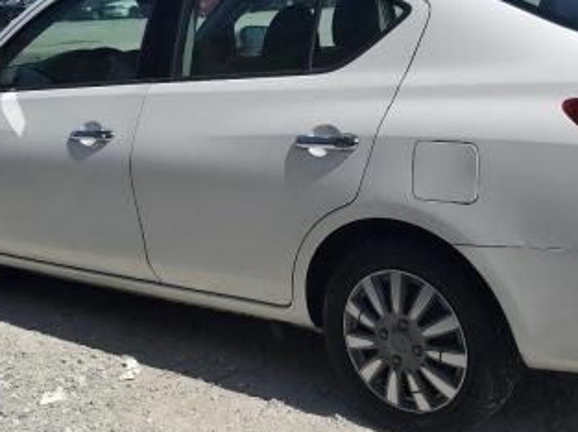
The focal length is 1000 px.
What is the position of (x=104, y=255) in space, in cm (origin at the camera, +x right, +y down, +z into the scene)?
(-76, 16, 424)

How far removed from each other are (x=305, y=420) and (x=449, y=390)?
2.10 ft

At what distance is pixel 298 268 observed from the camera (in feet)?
11.6

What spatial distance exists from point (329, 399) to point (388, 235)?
852 millimetres

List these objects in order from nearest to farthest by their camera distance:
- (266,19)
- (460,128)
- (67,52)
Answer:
(460,128) < (266,19) < (67,52)

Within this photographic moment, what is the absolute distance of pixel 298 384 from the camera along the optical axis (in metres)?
3.96

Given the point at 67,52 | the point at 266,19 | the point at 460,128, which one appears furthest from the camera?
the point at 67,52

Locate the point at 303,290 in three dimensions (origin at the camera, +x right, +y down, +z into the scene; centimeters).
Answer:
(5, 26, 357)

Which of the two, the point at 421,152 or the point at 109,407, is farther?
the point at 109,407

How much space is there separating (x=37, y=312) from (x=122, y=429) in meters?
1.49

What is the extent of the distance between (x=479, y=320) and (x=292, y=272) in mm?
746

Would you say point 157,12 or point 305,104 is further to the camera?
point 157,12

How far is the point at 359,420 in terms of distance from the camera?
11.8 ft

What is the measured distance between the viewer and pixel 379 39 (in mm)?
3339

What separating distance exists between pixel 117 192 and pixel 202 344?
0.84 meters

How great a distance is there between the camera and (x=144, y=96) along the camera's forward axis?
399 cm

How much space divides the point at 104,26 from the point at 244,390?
1.65 m

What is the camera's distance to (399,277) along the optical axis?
127 inches

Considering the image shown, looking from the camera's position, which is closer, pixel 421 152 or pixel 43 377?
pixel 421 152

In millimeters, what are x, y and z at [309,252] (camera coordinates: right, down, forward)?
(71, 123, 3457)

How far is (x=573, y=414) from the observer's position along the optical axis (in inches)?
139

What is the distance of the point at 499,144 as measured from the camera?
2.92 m

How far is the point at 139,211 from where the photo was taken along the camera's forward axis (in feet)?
13.1
